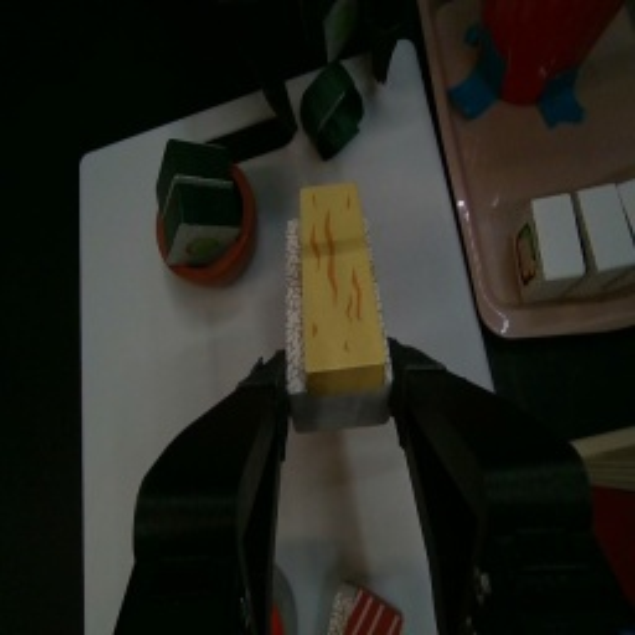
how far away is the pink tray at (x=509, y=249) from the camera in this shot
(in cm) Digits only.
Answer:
20.8
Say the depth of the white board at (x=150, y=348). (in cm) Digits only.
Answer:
23.8
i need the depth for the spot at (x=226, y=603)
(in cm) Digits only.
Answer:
6.7
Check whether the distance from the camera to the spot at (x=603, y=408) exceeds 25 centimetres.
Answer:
No
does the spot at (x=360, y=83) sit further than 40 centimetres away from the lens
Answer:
No
